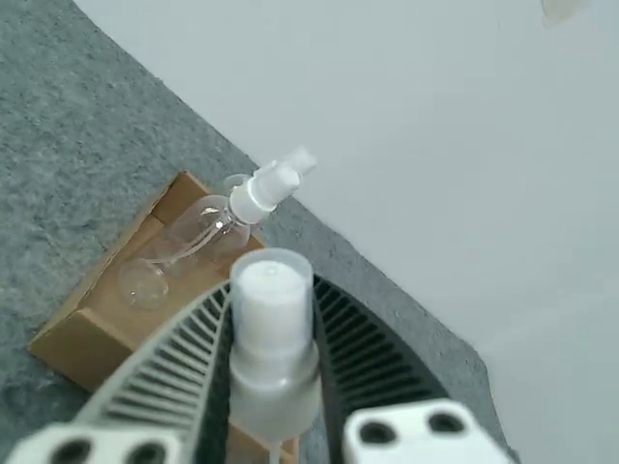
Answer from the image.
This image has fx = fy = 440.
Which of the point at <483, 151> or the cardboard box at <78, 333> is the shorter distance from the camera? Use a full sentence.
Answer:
Between the point at <483, 151> and the cardboard box at <78, 333>, the lens is nearest to the cardboard box at <78, 333>.
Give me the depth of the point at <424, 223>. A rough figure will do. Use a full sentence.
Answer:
The image puts the point at <424, 223> at a depth of 61 cm.
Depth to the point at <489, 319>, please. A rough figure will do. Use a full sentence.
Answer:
The camera sees the point at <489, 319> at a depth of 73 cm.
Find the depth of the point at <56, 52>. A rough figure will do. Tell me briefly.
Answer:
The scene depth at the point at <56, 52> is 32 cm.
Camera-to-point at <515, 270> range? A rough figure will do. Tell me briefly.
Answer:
The point at <515, 270> is at a depth of 65 cm.
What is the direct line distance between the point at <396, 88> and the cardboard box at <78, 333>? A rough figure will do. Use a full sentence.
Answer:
Measured point to point, the point at <396, 88> and the cardboard box at <78, 333> are 40 cm apart.
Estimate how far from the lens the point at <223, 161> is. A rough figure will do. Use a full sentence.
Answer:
The range from the camera to the point at <223, 161> is 44 cm.
